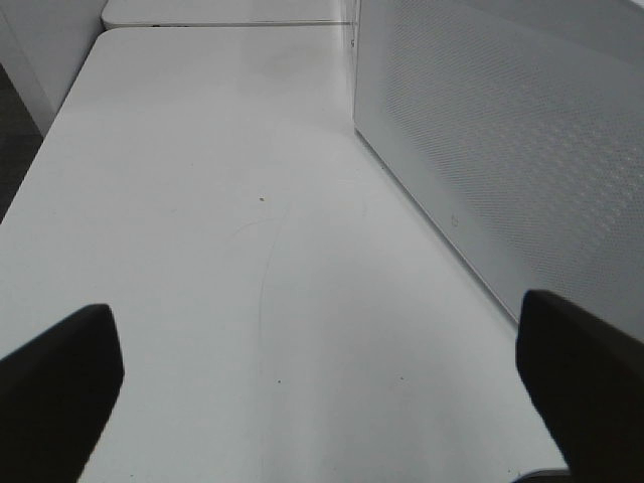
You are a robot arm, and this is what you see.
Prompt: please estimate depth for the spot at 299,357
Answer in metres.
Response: 0.376 metres.

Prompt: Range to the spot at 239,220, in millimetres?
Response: 466 millimetres.

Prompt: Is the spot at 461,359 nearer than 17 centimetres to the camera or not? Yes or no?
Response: No.

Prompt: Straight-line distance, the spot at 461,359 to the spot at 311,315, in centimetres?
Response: 11.9 centimetres.

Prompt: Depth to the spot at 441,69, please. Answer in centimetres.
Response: 36.7 centimetres.

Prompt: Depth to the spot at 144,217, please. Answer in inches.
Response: 18.6 inches.

